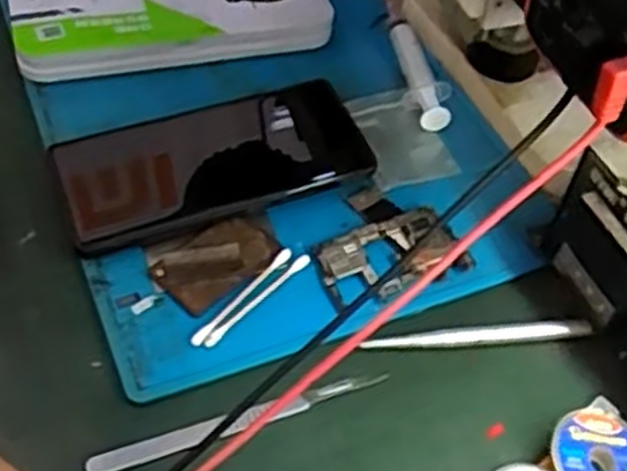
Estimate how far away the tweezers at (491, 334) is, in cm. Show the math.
Opposite edges: (362, 346), (593, 328)
True size across the line of sight: about 11.2 cm
Size in the image = sqrt((593 - 362)^2 + (346 - 328)^2) = 232 px
Focal length: about 850 px
Distance from the camera = focal length * true size / size in the image = 850 * 11.2 / 232 = 41.0 cm
